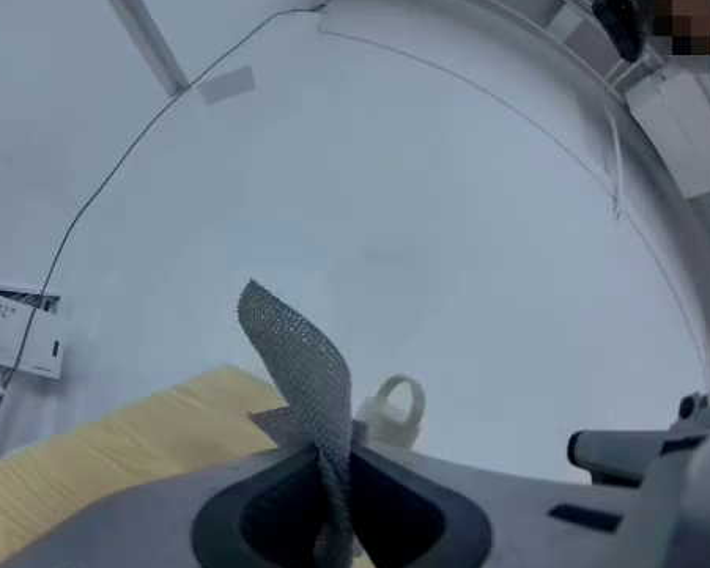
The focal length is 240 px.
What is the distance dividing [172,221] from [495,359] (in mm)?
1076

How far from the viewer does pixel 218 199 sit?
635 millimetres

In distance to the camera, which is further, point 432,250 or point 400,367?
point 432,250

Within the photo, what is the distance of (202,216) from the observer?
619 mm

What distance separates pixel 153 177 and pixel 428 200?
89.5cm

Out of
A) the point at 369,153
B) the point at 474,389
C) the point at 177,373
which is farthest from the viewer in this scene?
the point at 369,153

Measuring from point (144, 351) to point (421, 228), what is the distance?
907 mm

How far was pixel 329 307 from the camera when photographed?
625mm

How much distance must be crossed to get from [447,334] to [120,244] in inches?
41.77

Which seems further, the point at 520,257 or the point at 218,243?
the point at 520,257

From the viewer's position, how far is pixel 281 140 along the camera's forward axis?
694 mm

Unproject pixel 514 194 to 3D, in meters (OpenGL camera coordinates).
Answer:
(0.561, 0.330, -0.765)

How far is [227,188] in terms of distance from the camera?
25.36 inches

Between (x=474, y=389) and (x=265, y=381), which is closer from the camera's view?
(x=265, y=381)

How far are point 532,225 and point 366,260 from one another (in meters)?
0.625

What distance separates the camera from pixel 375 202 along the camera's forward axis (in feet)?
2.270

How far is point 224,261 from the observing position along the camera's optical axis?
607 mm

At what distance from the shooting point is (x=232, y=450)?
0.814 feet

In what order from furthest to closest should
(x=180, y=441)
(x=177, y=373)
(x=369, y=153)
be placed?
1. (x=369, y=153)
2. (x=177, y=373)
3. (x=180, y=441)

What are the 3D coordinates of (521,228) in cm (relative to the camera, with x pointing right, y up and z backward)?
(57.1, 20.3, -74.5)

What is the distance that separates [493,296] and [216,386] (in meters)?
0.786

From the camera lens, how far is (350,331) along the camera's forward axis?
2.037 ft

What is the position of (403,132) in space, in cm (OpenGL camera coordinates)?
(16.9, 51.0, -75.1)
